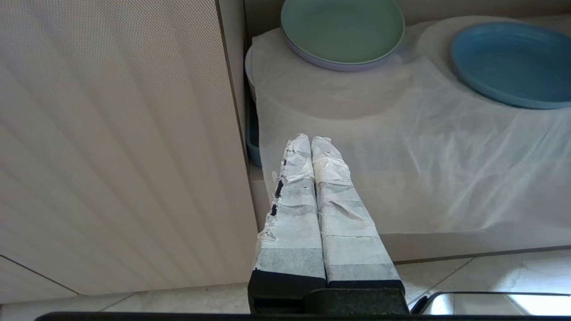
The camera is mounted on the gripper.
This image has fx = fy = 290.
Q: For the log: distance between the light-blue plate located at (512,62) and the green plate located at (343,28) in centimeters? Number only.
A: 27
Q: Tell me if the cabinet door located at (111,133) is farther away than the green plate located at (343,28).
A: No
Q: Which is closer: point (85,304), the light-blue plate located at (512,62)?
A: light-blue plate located at (512,62)
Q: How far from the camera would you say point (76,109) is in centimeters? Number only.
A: 25
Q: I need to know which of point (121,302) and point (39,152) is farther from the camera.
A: point (121,302)
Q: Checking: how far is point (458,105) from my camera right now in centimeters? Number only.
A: 40
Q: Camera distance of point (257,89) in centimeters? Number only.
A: 38
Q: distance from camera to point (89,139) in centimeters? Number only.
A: 28
